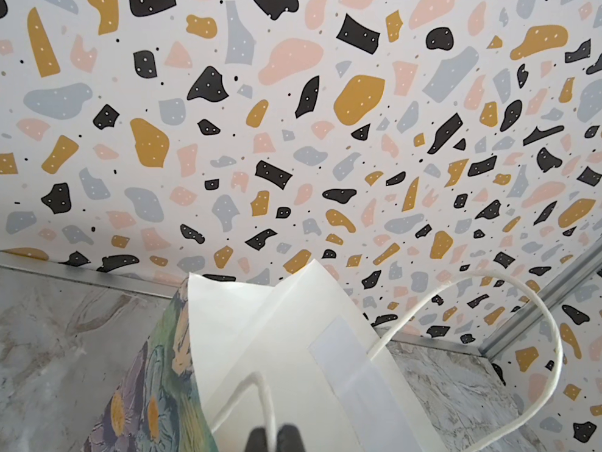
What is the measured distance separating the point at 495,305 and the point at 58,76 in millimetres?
863

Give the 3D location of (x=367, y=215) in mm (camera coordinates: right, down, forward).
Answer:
(97, -15, 632)

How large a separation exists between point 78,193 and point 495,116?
55.8 cm

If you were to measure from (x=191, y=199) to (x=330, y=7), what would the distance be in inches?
10.58

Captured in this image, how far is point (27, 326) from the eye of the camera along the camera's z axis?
422 mm

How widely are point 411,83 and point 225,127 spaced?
0.774 ft

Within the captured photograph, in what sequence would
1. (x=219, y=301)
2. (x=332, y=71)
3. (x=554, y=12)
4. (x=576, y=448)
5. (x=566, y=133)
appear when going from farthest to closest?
(x=576, y=448) → (x=566, y=133) → (x=554, y=12) → (x=332, y=71) → (x=219, y=301)

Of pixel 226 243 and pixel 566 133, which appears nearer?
pixel 226 243

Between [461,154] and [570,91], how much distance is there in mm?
164

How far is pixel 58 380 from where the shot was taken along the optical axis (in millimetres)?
401

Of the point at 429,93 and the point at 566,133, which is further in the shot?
the point at 566,133

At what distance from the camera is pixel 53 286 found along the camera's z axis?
47.1 cm

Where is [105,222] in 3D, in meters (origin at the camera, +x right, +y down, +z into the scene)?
(-0.253, -0.004, 0.506)

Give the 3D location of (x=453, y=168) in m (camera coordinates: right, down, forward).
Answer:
(0.222, -0.079, 0.625)

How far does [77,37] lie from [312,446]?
385 millimetres

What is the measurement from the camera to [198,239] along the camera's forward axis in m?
0.567

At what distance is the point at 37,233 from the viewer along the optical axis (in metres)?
0.487

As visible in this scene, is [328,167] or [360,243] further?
[360,243]

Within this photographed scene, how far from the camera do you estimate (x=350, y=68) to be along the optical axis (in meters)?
0.479

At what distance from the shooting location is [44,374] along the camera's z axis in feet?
1.306

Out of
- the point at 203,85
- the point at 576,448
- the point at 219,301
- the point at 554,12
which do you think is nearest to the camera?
the point at 219,301

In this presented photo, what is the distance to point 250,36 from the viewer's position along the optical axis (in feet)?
1.384

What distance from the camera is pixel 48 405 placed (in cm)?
38.0
